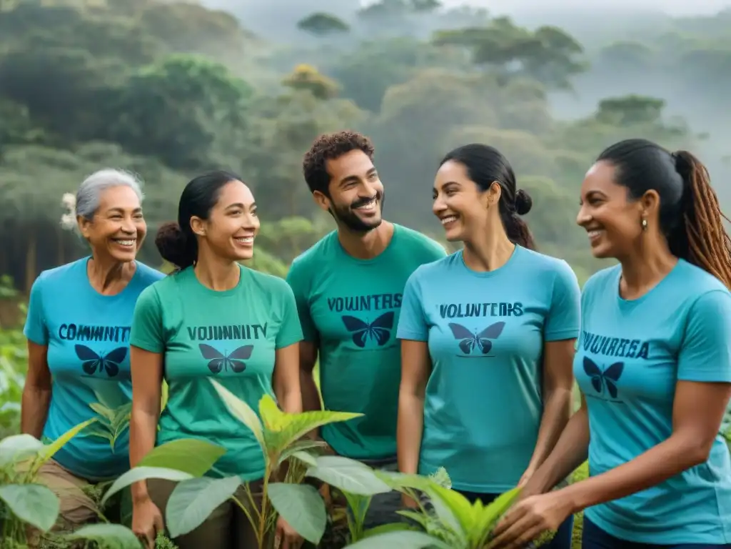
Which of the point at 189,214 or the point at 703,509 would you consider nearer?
the point at 703,509

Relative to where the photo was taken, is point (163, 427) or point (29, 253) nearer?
point (163, 427)

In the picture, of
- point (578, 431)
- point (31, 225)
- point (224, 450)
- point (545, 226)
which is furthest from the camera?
point (545, 226)

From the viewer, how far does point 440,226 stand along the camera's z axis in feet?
49.1

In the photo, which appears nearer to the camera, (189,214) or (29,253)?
(189,214)

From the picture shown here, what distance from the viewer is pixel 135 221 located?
9.77ft

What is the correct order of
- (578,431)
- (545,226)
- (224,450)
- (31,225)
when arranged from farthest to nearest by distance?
(545,226) → (31,225) → (578,431) → (224,450)

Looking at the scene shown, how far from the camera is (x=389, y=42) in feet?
53.8

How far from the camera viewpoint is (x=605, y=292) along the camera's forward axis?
220cm

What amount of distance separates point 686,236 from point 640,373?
0.34m

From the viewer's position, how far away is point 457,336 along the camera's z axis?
2406mm

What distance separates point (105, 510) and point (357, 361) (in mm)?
847

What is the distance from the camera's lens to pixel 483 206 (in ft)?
8.18

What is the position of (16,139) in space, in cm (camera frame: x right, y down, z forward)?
(-515, -199, 1371)

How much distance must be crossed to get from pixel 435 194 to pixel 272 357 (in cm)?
64

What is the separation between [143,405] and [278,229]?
11.4m

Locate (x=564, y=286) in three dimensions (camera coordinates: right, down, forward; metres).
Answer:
(0.53, 0.03, 2.46)

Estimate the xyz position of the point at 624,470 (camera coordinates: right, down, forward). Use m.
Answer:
(0.55, 0.42, 1.98)

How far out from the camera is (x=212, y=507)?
1769mm

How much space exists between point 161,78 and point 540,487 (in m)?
12.8

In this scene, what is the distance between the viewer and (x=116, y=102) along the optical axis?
1407cm

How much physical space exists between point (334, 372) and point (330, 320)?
0.54 feet

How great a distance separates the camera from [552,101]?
1688 centimetres
